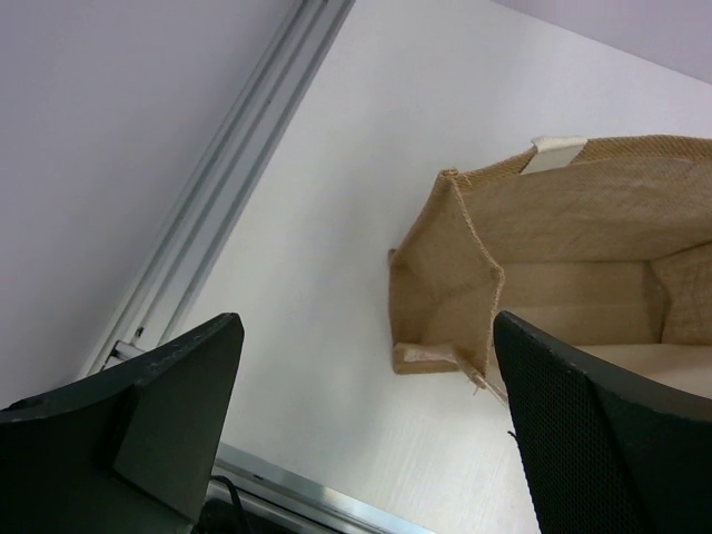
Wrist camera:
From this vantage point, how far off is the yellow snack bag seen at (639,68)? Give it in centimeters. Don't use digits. not found
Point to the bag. (556,246)
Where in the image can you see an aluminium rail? (224,189)
